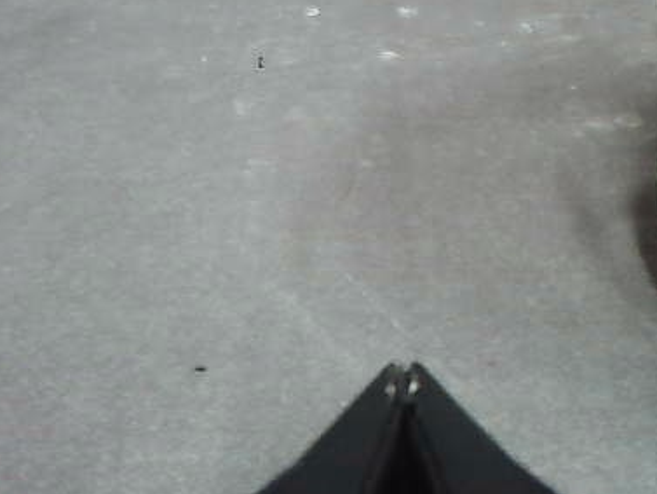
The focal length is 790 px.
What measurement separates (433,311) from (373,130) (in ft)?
0.462

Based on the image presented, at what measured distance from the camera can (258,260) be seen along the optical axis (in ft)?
1.061

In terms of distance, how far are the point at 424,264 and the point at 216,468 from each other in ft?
0.390

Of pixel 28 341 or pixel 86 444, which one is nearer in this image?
pixel 86 444

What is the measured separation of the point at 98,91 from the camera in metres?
0.444

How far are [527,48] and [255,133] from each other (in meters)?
0.192

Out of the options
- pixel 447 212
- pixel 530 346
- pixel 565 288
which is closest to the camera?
pixel 530 346

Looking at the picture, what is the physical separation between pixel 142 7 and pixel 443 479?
1.664 ft

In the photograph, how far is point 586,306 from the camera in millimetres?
296

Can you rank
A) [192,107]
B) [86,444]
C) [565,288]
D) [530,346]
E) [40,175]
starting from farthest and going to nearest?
[192,107] > [40,175] > [565,288] > [530,346] > [86,444]

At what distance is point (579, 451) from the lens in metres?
0.244

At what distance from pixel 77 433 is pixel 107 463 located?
0.016 m

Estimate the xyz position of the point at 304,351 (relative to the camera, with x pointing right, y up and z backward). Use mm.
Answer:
(-8, -37, -282)

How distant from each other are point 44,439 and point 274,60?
28.3 cm

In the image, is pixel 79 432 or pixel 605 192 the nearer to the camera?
pixel 79 432

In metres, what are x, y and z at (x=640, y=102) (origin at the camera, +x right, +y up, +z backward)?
(0.173, 0.080, -0.424)

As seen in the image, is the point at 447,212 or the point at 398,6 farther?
the point at 398,6

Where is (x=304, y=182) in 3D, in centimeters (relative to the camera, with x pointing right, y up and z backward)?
(-1.1, 3.0, -36.9)

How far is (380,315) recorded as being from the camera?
29.6cm

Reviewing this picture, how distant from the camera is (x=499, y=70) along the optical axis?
0.460 m

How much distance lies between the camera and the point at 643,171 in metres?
0.369

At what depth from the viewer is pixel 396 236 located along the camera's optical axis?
1.096 ft

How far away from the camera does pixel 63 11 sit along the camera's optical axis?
21.27 inches
